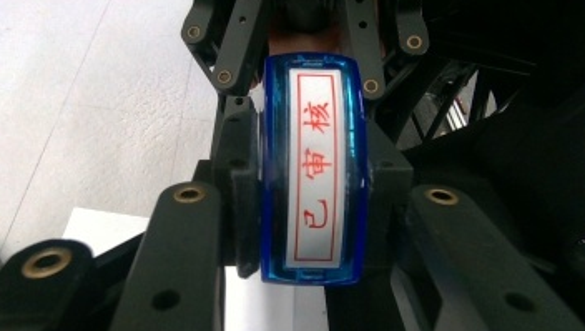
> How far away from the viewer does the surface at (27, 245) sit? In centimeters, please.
Its depth is about 20.6 cm.
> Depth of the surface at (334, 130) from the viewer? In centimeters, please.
Around 8.8 cm.
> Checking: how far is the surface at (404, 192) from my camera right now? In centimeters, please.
About 8.7 cm from the camera.
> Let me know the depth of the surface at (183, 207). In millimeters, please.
73 mm, roughly.
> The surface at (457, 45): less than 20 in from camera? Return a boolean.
True
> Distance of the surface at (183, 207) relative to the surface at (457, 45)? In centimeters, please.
About 32.9 cm apart.
